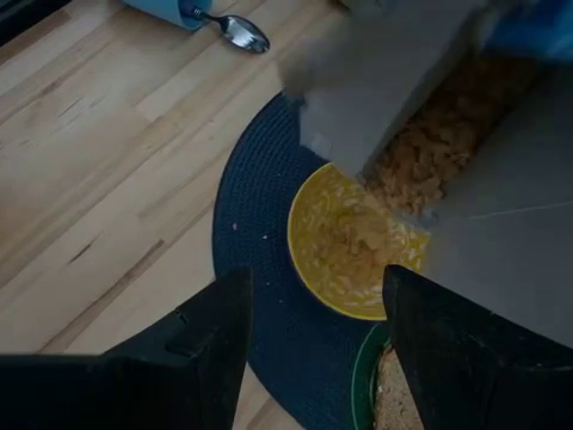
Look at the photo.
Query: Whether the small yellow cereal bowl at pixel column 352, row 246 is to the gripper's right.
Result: Yes.
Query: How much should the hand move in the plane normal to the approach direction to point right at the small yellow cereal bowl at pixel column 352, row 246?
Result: Right: 3.9 centimetres; down: 6.9 centimetres.
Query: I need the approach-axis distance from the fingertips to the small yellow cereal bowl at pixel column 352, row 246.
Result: Roughly 18.2 centimetres.
